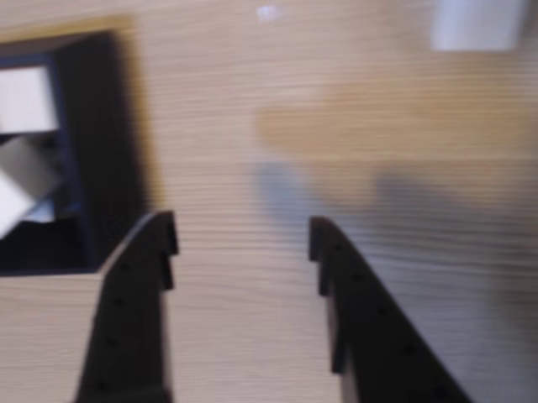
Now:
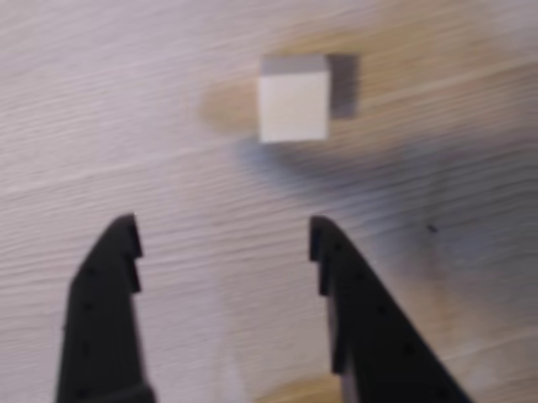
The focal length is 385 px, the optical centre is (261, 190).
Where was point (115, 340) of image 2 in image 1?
on the gripper
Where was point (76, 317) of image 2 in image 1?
on the gripper
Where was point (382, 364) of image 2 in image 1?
on the gripper
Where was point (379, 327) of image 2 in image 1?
on the gripper
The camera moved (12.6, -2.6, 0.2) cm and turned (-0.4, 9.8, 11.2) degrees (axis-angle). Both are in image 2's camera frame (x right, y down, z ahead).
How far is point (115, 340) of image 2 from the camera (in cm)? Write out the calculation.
In image 1: it moves with the camera, so can't triangulate
Depth: about 7.5 cm
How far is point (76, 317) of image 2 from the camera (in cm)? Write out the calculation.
In image 1: it moves with the camera, so can't triangulate
Depth: about 8.0 cm
